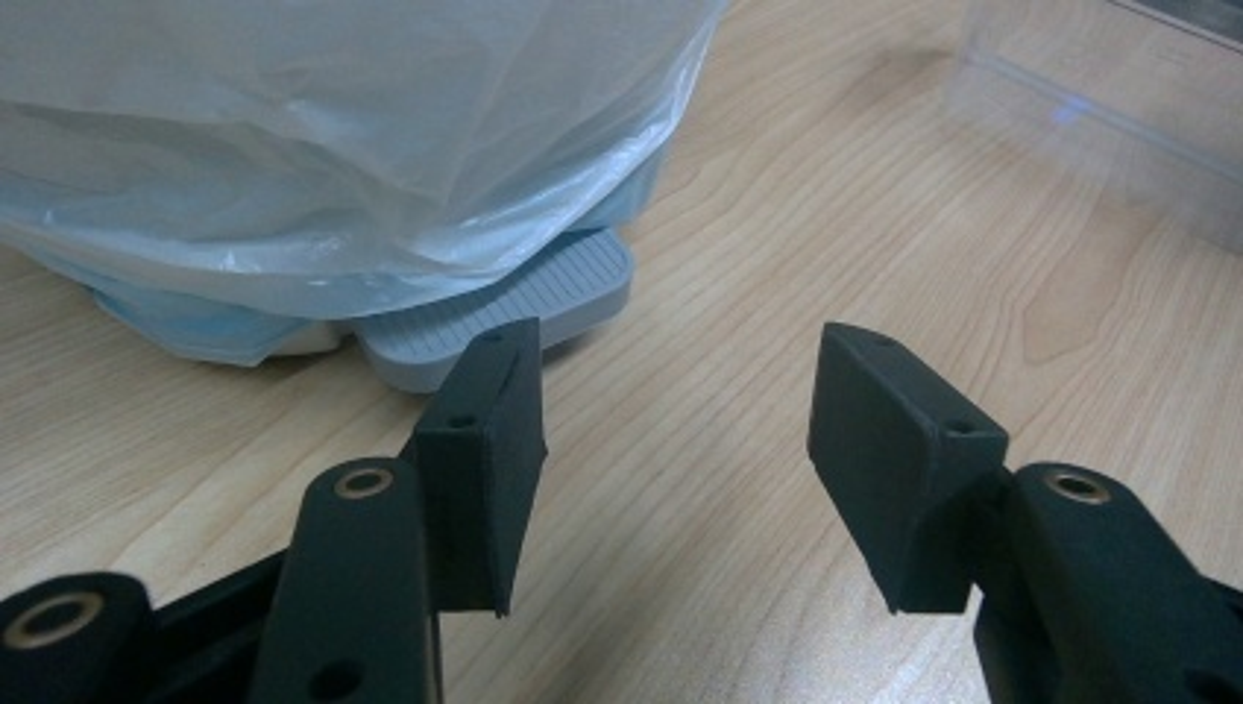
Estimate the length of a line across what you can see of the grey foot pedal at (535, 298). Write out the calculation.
Actual size ≈ 6.6 cm
Opposite edges: (374, 366), (631, 259)
Apparent size = √((631 − 374)² + (366 − 259)²) = 278 px
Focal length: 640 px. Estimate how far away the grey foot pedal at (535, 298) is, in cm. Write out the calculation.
Distance = focal length × actual size / apparent size = 640 × 6.6 / 278 = 15.2 cm
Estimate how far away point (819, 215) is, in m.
0.233
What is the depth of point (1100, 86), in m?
0.252
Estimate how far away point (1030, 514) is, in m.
0.064
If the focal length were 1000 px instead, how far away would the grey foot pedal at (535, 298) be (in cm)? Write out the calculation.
Distance = focal length × actual size / apparent size = 1000 × 6.6 / 278 = 23.7 cm
